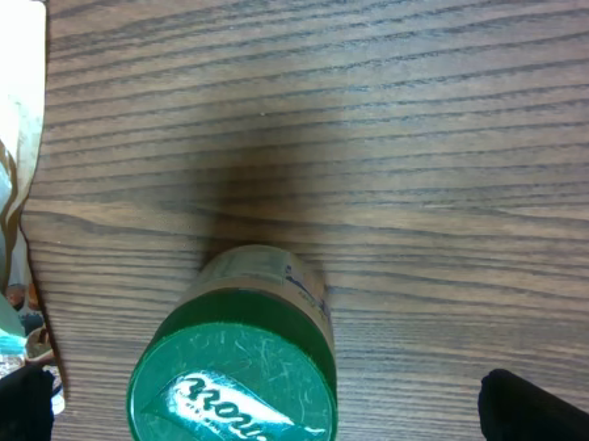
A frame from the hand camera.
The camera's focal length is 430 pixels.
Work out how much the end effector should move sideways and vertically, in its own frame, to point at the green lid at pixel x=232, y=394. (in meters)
left 0.013 meters; down 0.023 meters

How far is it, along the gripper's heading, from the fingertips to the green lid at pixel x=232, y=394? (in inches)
approx. 0.8 inches

